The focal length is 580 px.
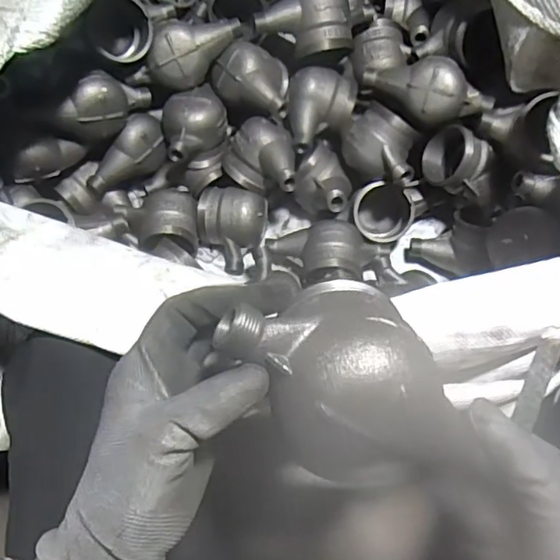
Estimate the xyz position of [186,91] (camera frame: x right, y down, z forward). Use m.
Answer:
(-0.118, -0.237, 0.727)

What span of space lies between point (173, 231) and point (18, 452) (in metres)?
0.365

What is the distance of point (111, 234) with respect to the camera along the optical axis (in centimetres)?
66.6

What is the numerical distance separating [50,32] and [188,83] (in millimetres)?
230

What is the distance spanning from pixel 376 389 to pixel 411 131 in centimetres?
52.5

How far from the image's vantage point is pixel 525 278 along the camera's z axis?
0.494 meters

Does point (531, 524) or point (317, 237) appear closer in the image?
point (531, 524)

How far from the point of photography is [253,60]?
72.0 cm

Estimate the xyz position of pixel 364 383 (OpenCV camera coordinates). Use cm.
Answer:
(3.6, 4.4, 24.7)

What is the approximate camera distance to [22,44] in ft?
1.621

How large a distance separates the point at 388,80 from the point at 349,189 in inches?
5.51

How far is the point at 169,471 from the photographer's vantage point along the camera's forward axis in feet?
0.818

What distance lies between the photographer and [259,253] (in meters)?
0.712

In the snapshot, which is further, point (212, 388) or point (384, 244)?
point (384, 244)

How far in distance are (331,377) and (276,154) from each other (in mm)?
504

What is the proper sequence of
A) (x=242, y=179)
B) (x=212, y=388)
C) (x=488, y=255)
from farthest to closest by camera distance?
(x=242, y=179), (x=488, y=255), (x=212, y=388)

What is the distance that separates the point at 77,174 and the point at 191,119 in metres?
0.173

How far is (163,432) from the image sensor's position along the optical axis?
24.9cm

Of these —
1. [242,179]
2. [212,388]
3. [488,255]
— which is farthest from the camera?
[242,179]

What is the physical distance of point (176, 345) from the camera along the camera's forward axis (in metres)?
0.283

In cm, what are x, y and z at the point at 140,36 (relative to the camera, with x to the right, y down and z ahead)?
(-17.4, -30.2, 71.6)

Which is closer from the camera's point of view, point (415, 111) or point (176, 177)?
point (415, 111)

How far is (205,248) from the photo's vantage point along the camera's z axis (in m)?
0.785
